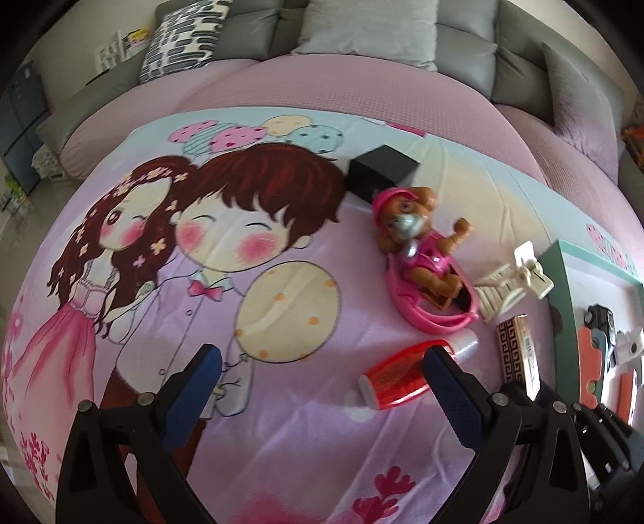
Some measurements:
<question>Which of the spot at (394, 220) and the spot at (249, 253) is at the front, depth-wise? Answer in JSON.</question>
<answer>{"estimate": "spot at (394, 220)"}</answer>
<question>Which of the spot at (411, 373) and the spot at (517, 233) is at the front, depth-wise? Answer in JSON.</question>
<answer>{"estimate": "spot at (411, 373)"}</answer>
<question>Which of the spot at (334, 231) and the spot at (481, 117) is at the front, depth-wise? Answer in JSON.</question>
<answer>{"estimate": "spot at (334, 231)"}</answer>
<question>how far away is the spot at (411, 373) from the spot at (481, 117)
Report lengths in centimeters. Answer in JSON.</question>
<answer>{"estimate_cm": 48.2}</answer>
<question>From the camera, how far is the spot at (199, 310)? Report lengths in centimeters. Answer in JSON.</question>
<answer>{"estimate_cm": 14.4}</answer>
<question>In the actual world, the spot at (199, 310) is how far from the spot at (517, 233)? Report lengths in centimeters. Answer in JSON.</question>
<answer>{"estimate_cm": 26.9}</answer>
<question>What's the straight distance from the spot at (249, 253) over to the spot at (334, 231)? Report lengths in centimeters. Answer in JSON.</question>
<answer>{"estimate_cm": 6.0}</answer>
